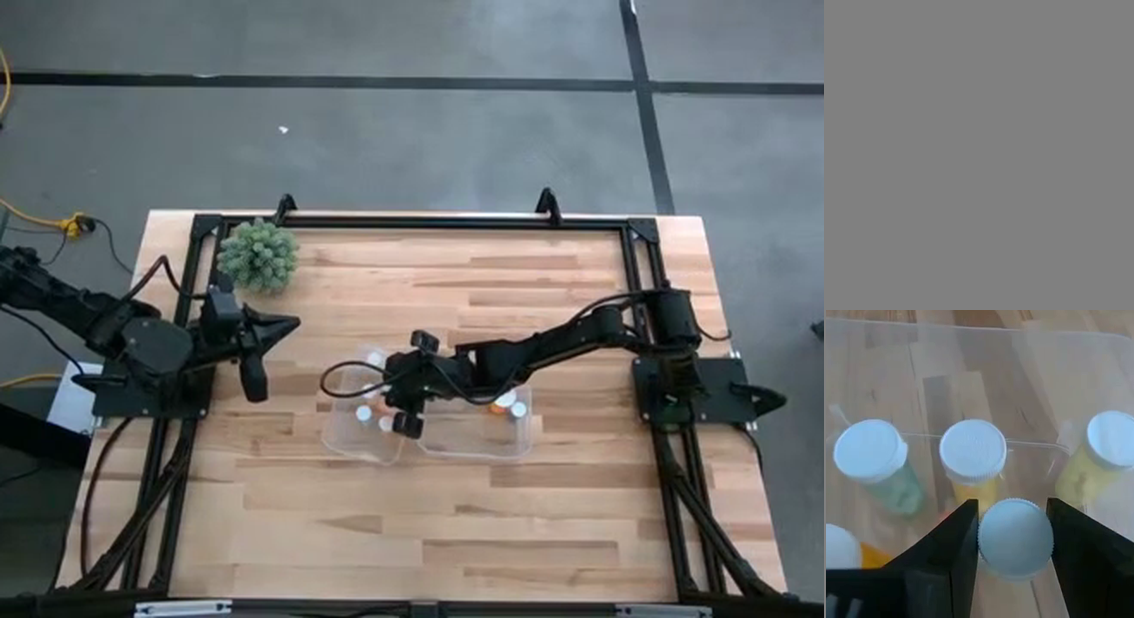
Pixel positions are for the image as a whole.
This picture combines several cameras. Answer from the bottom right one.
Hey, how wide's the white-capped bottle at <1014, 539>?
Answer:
2.3 cm
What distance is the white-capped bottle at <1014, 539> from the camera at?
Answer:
8.8 cm
